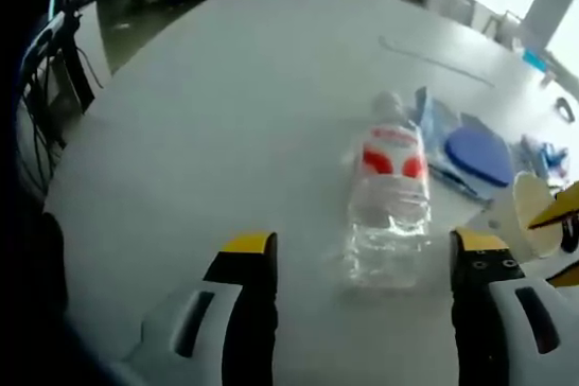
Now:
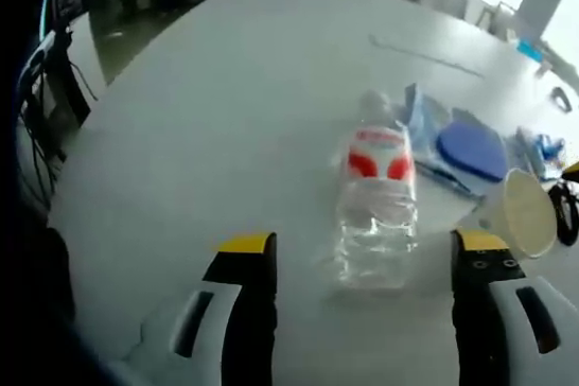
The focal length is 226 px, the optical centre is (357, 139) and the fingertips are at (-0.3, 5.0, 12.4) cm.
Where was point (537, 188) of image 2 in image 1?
[545, 192]
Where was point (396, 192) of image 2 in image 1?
[410, 190]
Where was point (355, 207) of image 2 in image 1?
[368, 205]
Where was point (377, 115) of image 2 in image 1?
[390, 114]
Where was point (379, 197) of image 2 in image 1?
[393, 195]
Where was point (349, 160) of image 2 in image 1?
[363, 157]
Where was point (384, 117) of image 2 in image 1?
[397, 116]
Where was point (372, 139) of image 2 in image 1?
[386, 137]
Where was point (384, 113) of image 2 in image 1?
[397, 114]
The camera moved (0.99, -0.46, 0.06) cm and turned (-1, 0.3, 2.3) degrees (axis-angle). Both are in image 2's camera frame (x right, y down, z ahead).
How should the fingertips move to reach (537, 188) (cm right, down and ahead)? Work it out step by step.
In image 1: (545, 192)
Lens distortion: too large to triangulate
Estimated depth ≈ 13.8 cm
Right of the camera ≈ 14.6 cm
Down from the camera ≈ 4.0 cm
Offset = (right, down, depth) − fingertips = (14.6, 4.0, 13.8) − (-0.3, 5.0, 12.4) = (14.9, -1.0, 1.4) cm
Would the fingertips close on that exact spot? no
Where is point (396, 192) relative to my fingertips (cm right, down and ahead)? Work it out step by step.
In image 1: (410, 190)
Lens distortion: too large to triangulate
Estimated depth ≈ 13.7 cm
Right of the camera = (x − centre x) × depth ÷ focal length = (396 − 357) × 13.7 ÷ 226 = 2.4 cm
Down from the camera = (y − centre y) × depth ÷ focal length = (192 − 139) × 13.7 ÷ 226 = 3.2 cm
Offset = (right, down, depth) − fingertips = (2.4, 3.2, 13.7) − (-0.3, 5.0, 12.4) = (2.7, -1.8, 1.3) cm
Would the fingertips close on that exact spot? maybe
